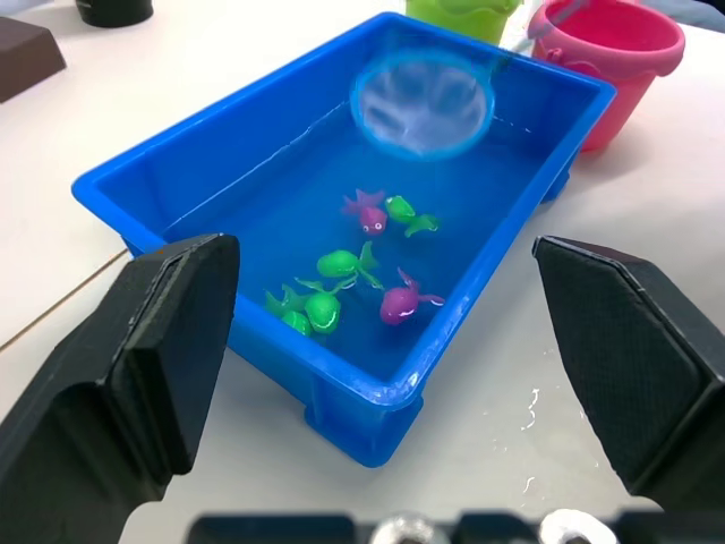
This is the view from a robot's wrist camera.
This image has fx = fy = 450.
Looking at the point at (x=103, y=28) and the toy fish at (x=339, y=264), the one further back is the point at (x=103, y=28).
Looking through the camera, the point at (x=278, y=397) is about 22.6 centimetres away.
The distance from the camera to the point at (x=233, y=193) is 29.7 centimetres.
